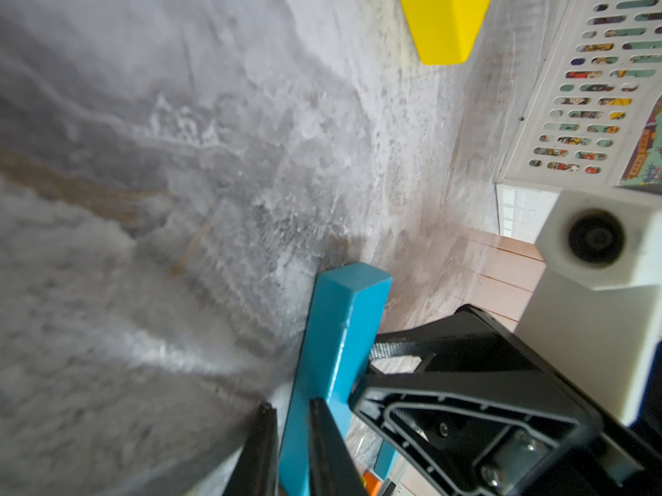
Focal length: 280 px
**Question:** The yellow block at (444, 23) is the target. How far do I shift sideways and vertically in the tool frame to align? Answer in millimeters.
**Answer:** Shift 43 mm right and 107 mm up.

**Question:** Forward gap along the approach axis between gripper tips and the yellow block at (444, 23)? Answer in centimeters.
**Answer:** 3.5 cm or so.

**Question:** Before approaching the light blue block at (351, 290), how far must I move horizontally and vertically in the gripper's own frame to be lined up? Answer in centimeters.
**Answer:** It's 1.7 cm right and 4.2 cm up.

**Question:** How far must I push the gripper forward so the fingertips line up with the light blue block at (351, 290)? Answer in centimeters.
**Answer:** About 0.7 cm, forward only.

